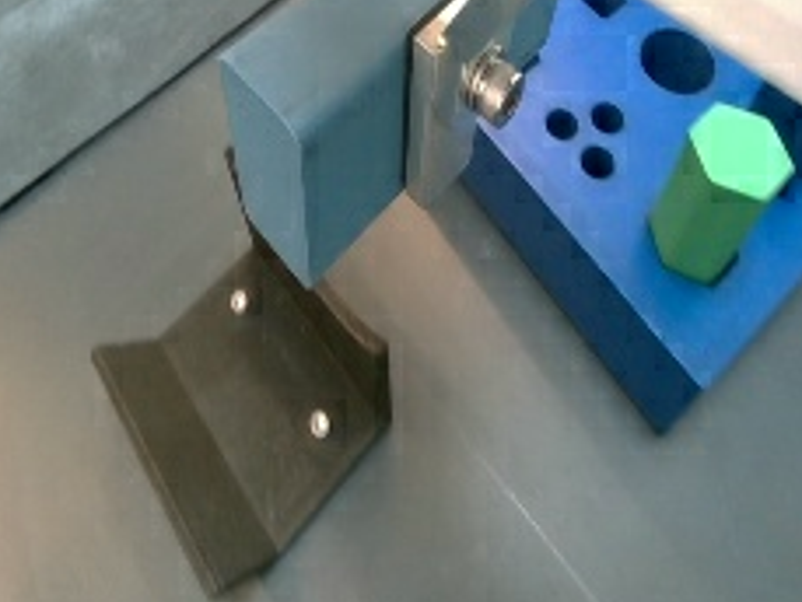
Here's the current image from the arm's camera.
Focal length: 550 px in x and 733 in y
> Ranking the green peg at (730, 187) and the dark holder at (250, 418) by distance from the camera, which comes out farther?
the dark holder
> Tell me the width of the dark holder at (250, 418) in the real world.
4.5 inches
